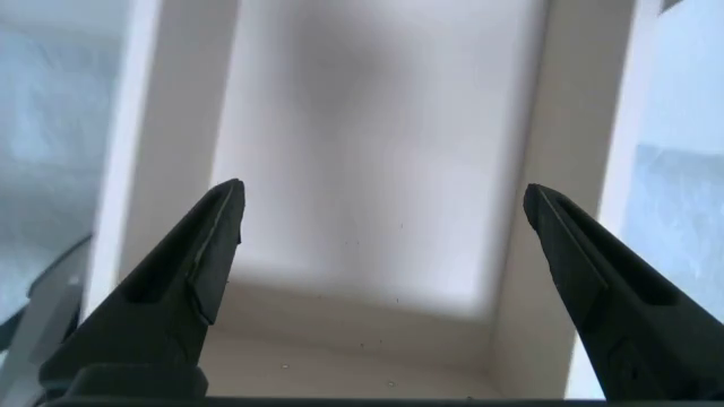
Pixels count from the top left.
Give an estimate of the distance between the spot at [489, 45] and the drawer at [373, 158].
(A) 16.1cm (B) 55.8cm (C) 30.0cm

A

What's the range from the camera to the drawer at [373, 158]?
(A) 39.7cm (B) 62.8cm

A

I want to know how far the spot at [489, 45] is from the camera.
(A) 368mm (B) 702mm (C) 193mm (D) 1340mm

A

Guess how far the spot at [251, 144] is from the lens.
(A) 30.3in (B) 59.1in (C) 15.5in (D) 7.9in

C

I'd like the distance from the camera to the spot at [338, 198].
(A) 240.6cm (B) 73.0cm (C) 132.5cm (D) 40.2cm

D

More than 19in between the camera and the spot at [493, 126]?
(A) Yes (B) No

B

